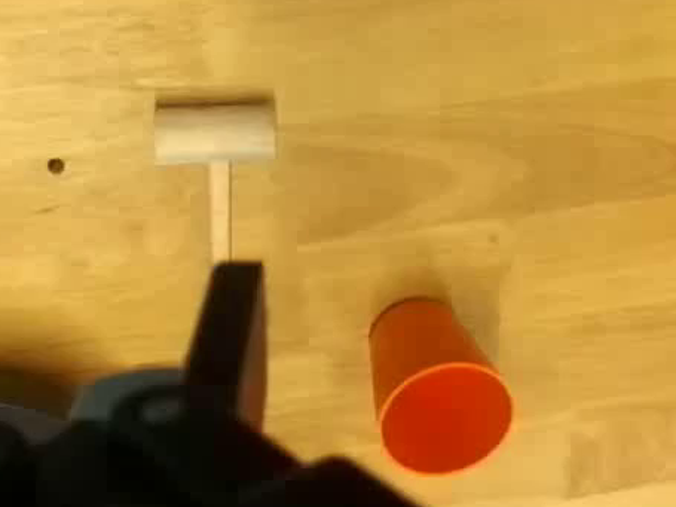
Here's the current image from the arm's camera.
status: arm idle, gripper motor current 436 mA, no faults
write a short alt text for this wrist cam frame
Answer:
A robot gripper over a wooden surface with a small mallet and an orange cup.
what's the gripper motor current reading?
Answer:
The gripper motor current is 436 mA.
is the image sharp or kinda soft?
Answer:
Soft and a bit blurry
Is the camera more than 30 cm away from pixel (660, 220)?
Answer:
Yep
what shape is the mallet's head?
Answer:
Cylindrical
How far away does the cup located at (444, 406) sit from the point where this was shot? Use cm. Round it.
Answer:
63
